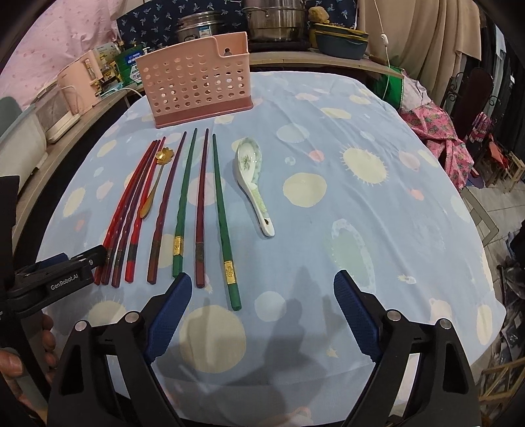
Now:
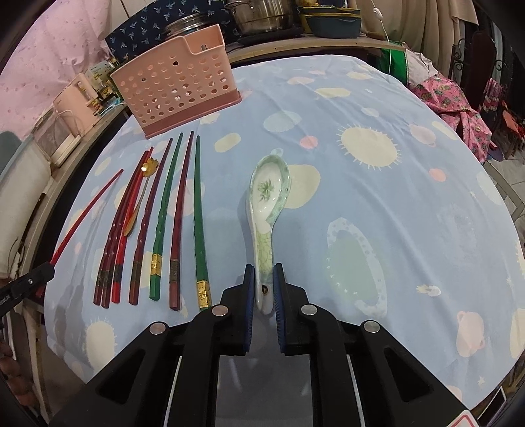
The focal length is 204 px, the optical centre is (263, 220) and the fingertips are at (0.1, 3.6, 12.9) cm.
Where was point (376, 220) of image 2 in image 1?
[368, 223]
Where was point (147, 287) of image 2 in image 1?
[168, 267]
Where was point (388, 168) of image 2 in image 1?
[379, 185]
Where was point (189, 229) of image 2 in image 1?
[212, 216]
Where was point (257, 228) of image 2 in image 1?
[276, 220]
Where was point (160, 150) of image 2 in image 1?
[174, 141]
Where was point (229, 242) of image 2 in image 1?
[250, 230]
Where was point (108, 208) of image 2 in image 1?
[114, 190]
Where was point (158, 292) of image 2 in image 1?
[181, 271]
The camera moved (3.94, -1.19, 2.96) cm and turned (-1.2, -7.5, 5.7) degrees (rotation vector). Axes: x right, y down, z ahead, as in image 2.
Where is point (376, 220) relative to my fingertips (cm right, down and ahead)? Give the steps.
In image 1: (368, 223)
Lens distortion: large, but it mostly cancels out here
With the camera's turn undone = (368, 223) rotated by (1.2, 7.5, -5.7) degrees = (404, 206)
Disparity in x = 404 - 376 = 28 px
Pixels from centre = 404 - 263 = 141 px
Depth = (focal length × move right - pixels from centre × move ahead) / disparity = (204 × 3.94 - 141 × 2.96) / 28 = (803.76 - 417.36) / 28 = 386.4 / 28 = 13.8 cm
Right of the camera ≈ 8.6 cm
Down from the camera ≈ 0.0 cm
Offset = (right, down, depth) - fingertips = (8.6, 0.0, 13.8) - (0.1, 3.6, 12.9) = (8.5, -3.6, 0.9) cm
Between the fingers? no
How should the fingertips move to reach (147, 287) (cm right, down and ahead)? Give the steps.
In image 1: (168, 267)
Lens distortion: too large to triangulate
Depth ≈ 14.6 cm
Right of the camera ≈ -9.9 cm
Down from the camera ≈ 5.7 cm
Offset = (right, down, depth) - fingertips = (-9.9, 5.7, 14.6) - (0.1, 3.6, 12.9) = (-10.0, 2.1, 1.7) cm
Between the fingers? no
